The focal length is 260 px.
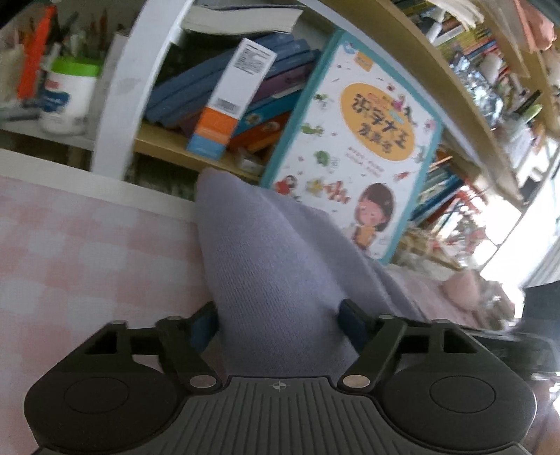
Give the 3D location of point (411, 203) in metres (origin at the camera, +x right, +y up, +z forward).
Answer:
(0.208, 0.062, 0.377)

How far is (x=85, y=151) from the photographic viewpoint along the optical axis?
0.833ft

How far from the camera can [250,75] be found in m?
0.238

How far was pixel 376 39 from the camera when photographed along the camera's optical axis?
29.6 cm

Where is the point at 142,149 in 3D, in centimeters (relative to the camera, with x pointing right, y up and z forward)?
(-15.3, 10.2, 24.8)

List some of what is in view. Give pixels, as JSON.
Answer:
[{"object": "green-lidded tub", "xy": [70, 95]}, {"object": "folded lavender garment", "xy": [273, 252]}]

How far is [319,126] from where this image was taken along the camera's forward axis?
0.288 meters

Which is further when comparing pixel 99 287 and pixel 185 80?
pixel 185 80

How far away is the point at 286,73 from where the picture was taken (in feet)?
0.970

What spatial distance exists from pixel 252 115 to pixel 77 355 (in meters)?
0.331

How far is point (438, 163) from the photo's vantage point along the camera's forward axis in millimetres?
458

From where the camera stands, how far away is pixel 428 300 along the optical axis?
0.386 meters

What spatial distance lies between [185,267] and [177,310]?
0.143 ft

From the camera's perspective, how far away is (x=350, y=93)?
286 millimetres

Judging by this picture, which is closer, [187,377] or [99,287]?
[187,377]

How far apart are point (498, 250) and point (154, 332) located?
0.878 m

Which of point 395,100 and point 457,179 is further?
point 457,179

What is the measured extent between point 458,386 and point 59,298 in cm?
19.2
